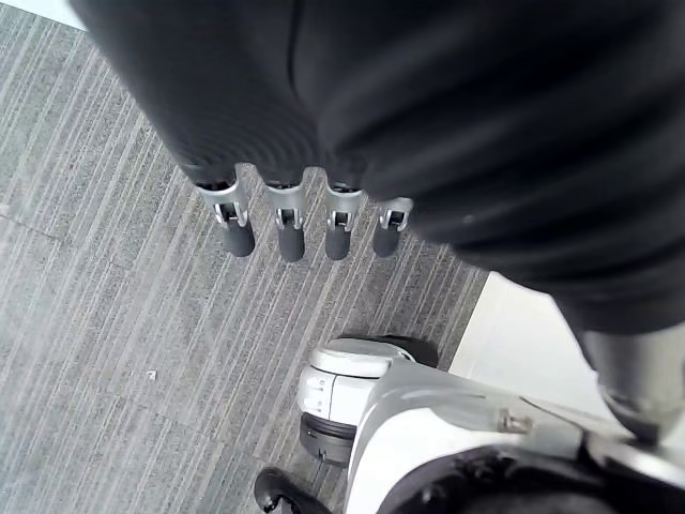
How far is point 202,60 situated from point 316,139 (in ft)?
0.094

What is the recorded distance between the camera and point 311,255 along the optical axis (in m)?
0.577

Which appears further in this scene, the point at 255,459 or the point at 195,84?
the point at 255,459

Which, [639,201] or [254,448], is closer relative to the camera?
[639,201]

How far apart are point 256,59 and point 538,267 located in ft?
0.229

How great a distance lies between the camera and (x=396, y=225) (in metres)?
0.189

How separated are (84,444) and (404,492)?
71.3 cm

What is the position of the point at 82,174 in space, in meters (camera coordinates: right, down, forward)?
(-0.489, -0.169, 0.584)

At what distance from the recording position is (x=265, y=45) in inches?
2.23

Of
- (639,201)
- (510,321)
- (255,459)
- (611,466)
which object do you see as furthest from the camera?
(255,459)

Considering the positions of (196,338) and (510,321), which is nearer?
(510,321)

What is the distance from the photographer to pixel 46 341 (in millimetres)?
571

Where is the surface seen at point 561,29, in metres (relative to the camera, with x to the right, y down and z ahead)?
(0.029, -0.033, 0.045)

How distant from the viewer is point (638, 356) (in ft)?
0.279

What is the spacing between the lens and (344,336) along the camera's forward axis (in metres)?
0.565

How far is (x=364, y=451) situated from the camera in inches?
6.32

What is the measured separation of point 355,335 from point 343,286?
8.9cm

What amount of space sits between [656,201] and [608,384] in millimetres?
65

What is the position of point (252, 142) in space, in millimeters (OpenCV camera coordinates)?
(-26, -32, 84)

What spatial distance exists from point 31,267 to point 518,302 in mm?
821

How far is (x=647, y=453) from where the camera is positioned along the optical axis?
0.321 feet

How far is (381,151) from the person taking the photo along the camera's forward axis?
0.069 m

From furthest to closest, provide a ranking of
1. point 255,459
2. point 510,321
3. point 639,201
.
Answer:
point 255,459 > point 510,321 > point 639,201
